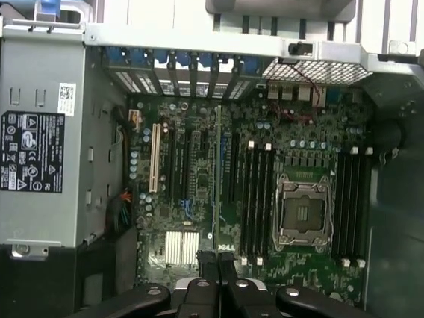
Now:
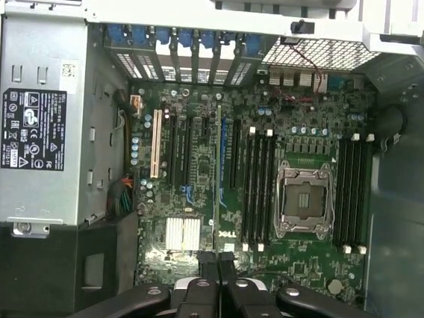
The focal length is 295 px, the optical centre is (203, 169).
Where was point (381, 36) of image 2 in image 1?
[379, 55]
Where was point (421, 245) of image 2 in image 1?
[419, 261]
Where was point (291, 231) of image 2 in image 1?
[290, 244]
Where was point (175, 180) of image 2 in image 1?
[174, 193]
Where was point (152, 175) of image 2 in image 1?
[151, 190]
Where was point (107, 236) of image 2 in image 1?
[105, 256]
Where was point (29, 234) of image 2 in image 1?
[28, 256]
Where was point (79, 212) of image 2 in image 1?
[78, 233]
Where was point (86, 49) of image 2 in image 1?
[84, 72]
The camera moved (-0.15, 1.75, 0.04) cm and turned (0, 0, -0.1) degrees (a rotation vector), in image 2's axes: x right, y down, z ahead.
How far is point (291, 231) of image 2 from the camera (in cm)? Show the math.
In image 1: (290, 244)
Lens distortion: small
Without the rotation = (290, 244) rotated by (0, 0, 0.1) degrees = (290, 244)
Parallax in y = 244 - 231 = 13 px
Pixels from centre = 244 - 169 = 75 px
Depth = (focal length * move down - pixels from centre * move ahead) / parallax = (295 * 1.75 - 75 * 0.04) / 13 = (516.25 - 3) / 13 = 513.25 / 13 = 39.5 cm
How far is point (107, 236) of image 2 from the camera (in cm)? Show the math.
In image 1: (105, 256)
Lens distortion: small
Without the rotation = (105, 256) rotated by (0, 0, 0.1) degrees = (105, 256)
Parallax in y = 256 - 236 = 20 px
Pixels from centre = 256 - 169 = 87 px
Depth = (focal length * move down - pixels from centre * move ahead) / parallax = (295 * 1.75 - 87 * 0.04) / 20 = (516.25 - 3.48) / 20 = 512.77 / 20 = 25.6 cm
